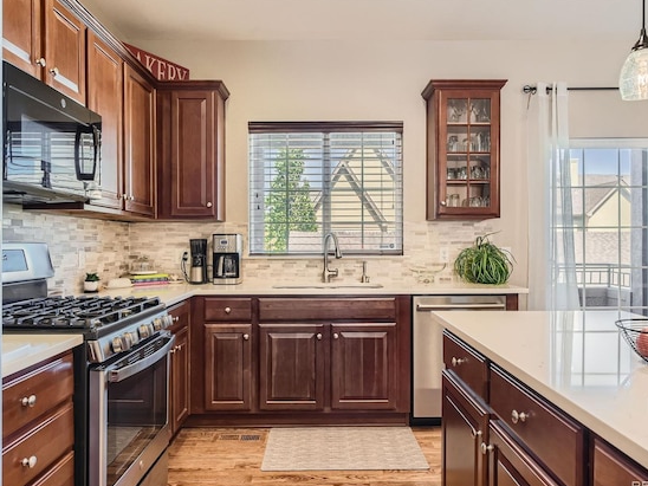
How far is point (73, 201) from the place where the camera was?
7.27ft

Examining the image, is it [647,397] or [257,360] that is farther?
[257,360]

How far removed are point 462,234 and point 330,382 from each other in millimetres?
1551

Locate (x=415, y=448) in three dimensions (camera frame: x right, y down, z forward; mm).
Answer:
(545, 1223, 2648)

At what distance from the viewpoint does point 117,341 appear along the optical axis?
1.67 m

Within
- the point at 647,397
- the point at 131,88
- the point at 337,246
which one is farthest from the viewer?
the point at 337,246

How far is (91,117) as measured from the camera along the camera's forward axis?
6.92ft

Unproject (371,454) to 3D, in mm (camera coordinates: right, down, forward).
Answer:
(277, 1222, 2576)

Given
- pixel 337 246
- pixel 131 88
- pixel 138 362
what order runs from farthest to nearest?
pixel 337 246
pixel 131 88
pixel 138 362

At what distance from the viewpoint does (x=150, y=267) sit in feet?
11.3

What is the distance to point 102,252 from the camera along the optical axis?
3.08m

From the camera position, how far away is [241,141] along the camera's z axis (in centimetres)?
351

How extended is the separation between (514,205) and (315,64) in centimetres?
192

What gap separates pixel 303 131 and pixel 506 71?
1673 millimetres

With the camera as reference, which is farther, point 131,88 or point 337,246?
point 337,246

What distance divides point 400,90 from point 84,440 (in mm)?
3056

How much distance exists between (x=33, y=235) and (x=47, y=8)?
1.11 meters

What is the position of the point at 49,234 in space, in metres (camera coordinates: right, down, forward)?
(-1.52, -0.05, 2.50)

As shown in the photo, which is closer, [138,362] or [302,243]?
[138,362]

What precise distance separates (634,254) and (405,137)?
203 cm

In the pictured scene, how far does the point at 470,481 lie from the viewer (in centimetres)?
149

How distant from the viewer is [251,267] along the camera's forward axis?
3511 mm

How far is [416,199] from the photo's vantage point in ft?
11.5
